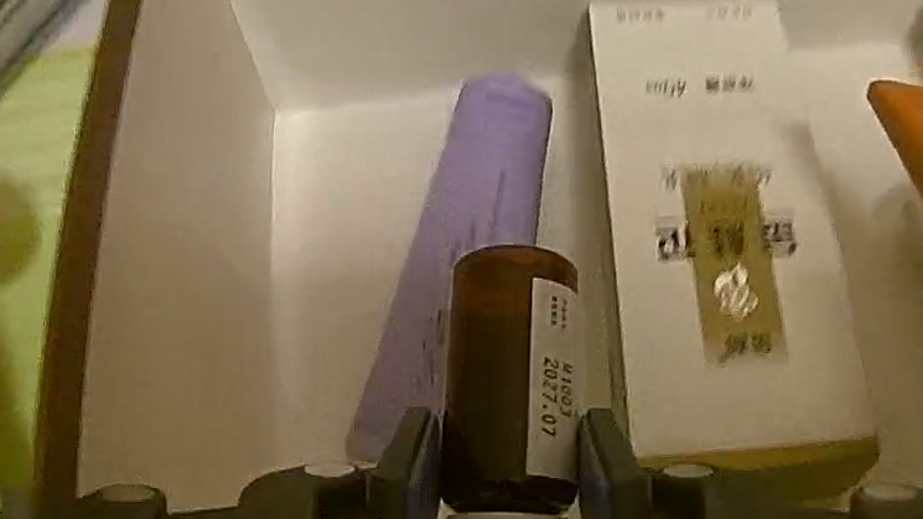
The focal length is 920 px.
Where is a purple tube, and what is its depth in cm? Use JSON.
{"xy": [460, 191], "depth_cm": 25.2}
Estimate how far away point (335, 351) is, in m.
0.252
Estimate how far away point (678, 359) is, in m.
0.208
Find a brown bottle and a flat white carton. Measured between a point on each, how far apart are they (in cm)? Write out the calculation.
Brown bottle: at (511, 372), depth ≈ 14.7 cm
Flat white carton: at (725, 234), depth ≈ 22.5 cm
Offset across the image ≈ 5.6 cm
Depth offset = 22.5 - 14.7 = 7.8 cm
Total distance = √(offset across the image² + depth offset²) = √(5.6² + 7.8²) = 9.6 cm
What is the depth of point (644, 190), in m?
0.233
